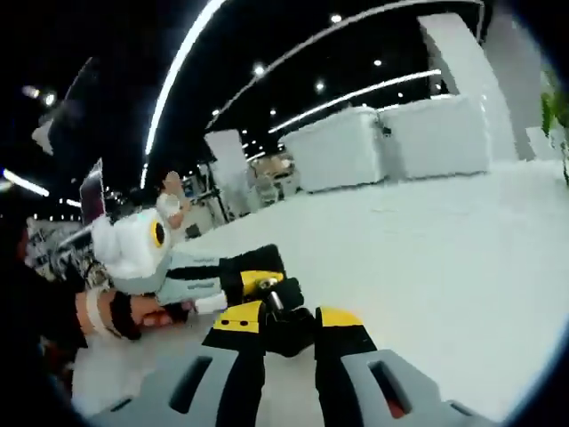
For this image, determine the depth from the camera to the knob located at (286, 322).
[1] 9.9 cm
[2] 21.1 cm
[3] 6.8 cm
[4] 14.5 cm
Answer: [1] 9.9 cm
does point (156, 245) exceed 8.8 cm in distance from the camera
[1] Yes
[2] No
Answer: [1] Yes
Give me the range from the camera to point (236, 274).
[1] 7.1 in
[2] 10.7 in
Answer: [1] 7.1 in
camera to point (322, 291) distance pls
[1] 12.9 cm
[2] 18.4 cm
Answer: [2] 18.4 cm
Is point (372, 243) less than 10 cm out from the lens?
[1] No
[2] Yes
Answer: [1] No
